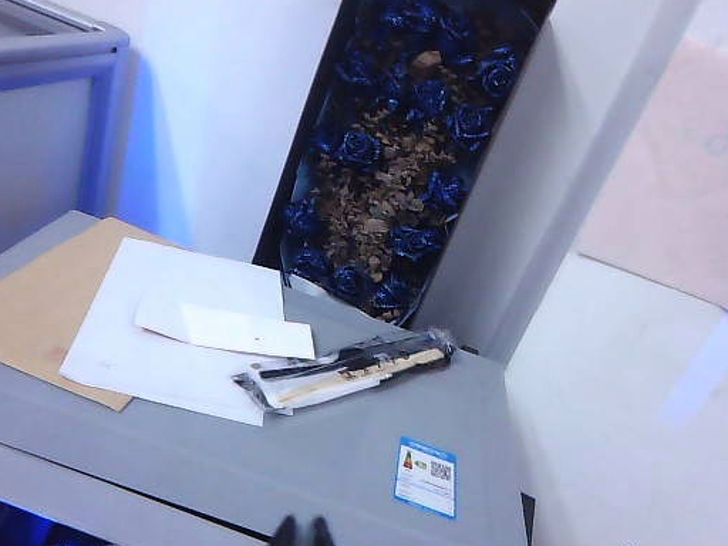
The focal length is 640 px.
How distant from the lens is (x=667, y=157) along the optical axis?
1.958ft

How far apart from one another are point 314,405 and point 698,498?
48.2 cm

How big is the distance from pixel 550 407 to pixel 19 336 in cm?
52.8

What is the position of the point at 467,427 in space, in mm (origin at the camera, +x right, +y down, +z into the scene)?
(84, 126, 528)

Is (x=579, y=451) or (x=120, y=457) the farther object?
(x=579, y=451)

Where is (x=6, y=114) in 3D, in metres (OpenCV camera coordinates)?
(-0.384, -0.170, 0.699)

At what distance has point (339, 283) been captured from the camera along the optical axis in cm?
75.4

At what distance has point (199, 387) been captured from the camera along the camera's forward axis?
1.516 ft

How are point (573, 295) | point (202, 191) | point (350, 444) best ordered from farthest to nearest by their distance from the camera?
point (202, 191), point (573, 295), point (350, 444)

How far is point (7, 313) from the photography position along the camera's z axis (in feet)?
1.515

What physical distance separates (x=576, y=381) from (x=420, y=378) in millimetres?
223

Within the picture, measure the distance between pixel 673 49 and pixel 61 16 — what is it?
2.418 feet

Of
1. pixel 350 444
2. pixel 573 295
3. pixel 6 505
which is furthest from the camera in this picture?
pixel 573 295

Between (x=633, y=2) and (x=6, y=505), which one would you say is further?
(x=633, y=2)

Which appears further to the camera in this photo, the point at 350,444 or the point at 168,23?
the point at 168,23

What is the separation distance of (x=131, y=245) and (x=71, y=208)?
372mm

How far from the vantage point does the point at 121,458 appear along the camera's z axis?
0.389m

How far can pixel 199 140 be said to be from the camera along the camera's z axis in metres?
0.920

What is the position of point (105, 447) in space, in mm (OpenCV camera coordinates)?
(-156, 106, 393)

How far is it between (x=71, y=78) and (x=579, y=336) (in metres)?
0.646

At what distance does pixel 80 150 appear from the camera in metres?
0.865

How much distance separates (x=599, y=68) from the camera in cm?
76.6

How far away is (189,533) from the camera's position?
362 mm
